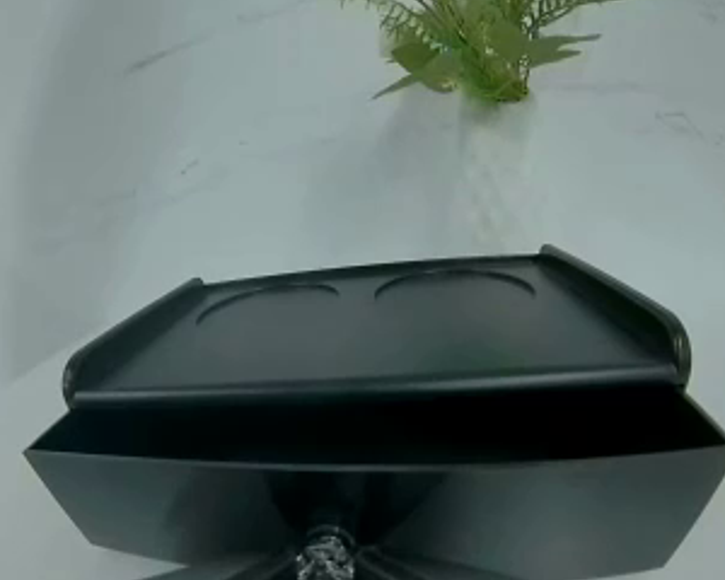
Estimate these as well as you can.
quick check: the point at (x=619, y=375) or the point at (x=358, y=112) closer to cam?
The point at (x=619, y=375)
What depth would a depth sensor at the camera report for the point at (x=230, y=341)? A rough figure will do.
14 cm
depth check: the point at (x=112, y=114) vs the point at (x=511, y=184), which is farther
The point at (x=112, y=114)
Can you tell how far the point at (x=641, y=262) is from the camera? A rough figure will do.
32 cm
What's the camera depth reading for the point at (x=90, y=71)? A rough figure will do.
33 cm
distance the point at (x=112, y=114) and the point at (x=230, y=341)
A rough figure will do.
36 cm
For the log: distance between the point at (x=511, y=184) and the point at (x=358, y=112)? A rough figure will do.
16 cm
